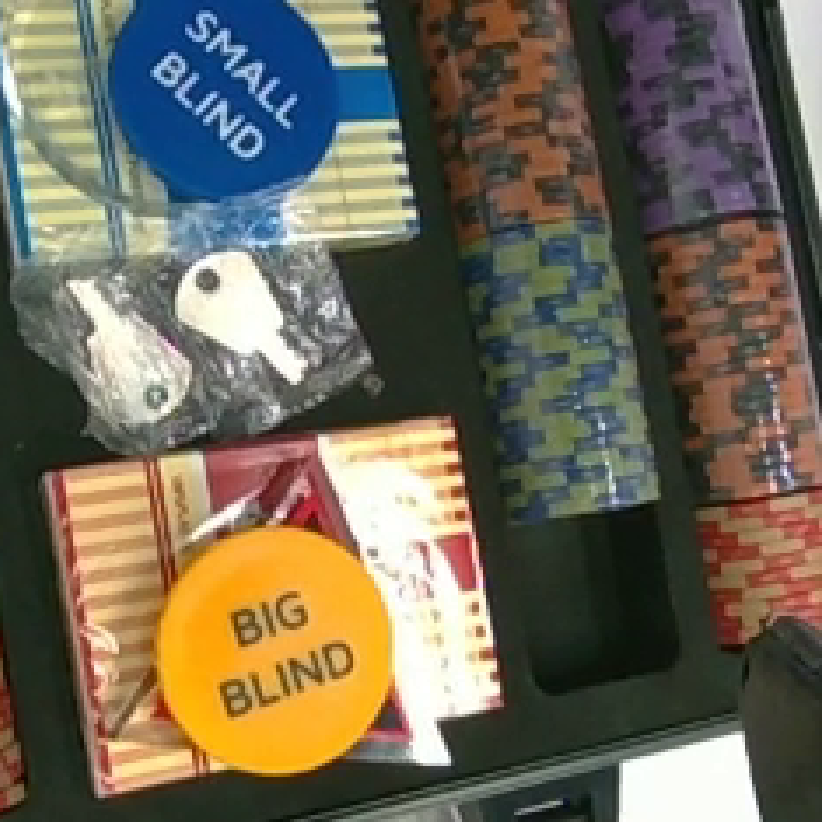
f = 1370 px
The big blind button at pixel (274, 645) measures 4.8 centimetres across.
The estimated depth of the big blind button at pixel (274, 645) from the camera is 26.9 centimetres.
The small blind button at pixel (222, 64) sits 28.1 centimetres from the camera.
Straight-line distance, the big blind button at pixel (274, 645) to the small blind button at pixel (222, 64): 11.9 centimetres.
